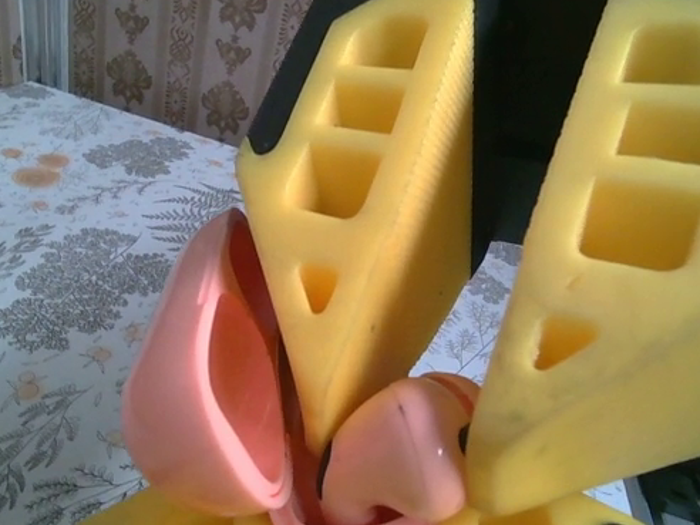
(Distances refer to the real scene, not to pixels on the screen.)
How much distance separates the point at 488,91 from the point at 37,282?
1.265ft

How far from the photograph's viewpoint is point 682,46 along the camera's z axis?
6.6 centimetres

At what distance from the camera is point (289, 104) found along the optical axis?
3.06 inches

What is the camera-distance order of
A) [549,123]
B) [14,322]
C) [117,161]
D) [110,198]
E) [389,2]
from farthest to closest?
1. [117,161]
2. [110,198]
3. [14,322]
4. [549,123]
5. [389,2]

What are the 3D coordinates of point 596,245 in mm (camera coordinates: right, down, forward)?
(28, -2, 62)

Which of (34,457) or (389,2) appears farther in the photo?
(34,457)

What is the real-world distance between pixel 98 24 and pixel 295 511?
0.808m

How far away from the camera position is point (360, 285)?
0.062 m

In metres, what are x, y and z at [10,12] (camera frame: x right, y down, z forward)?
(-0.426, -0.314, 0.682)

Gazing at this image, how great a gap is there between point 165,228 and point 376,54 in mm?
444

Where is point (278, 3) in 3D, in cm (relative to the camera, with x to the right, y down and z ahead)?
(-8.6, -30.8, 65.6)

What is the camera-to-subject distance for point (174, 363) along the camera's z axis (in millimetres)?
54

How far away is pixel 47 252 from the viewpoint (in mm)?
421

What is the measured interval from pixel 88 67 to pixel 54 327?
528 mm

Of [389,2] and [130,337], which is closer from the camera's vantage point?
[389,2]

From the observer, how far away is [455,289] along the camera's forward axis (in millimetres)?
104

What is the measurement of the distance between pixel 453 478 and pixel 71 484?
280 mm

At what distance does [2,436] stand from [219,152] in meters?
0.435

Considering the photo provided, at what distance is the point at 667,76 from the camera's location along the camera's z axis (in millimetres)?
68

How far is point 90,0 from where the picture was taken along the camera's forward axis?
0.707m

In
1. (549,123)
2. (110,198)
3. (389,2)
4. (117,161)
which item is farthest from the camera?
(117,161)

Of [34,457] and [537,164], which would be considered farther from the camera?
[34,457]

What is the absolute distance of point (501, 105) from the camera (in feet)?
0.367
